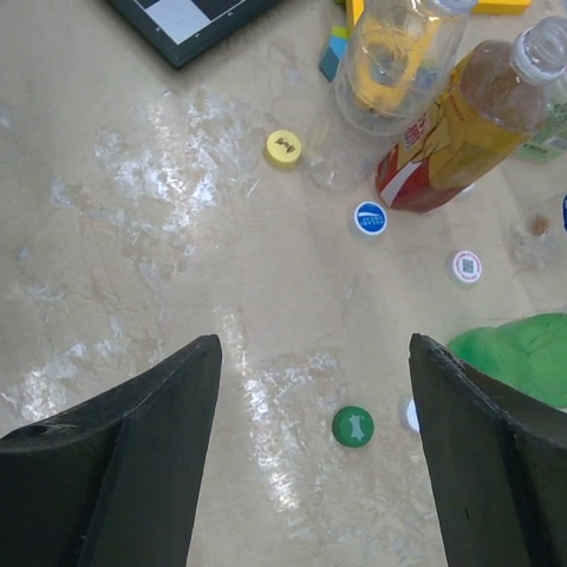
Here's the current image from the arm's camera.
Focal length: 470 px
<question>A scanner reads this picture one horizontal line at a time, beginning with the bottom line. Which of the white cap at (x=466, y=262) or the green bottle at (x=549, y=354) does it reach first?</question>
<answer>the green bottle</answer>
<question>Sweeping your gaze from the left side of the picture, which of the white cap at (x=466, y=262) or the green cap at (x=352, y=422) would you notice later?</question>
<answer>the white cap</answer>
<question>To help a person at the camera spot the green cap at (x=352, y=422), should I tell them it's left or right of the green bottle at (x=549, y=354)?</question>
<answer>left</answer>
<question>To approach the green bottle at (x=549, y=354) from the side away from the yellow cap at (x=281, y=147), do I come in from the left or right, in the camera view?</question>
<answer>right</answer>
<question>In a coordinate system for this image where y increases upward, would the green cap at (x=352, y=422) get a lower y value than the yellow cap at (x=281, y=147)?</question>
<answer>yes</answer>
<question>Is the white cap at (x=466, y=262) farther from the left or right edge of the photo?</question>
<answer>left</answer>
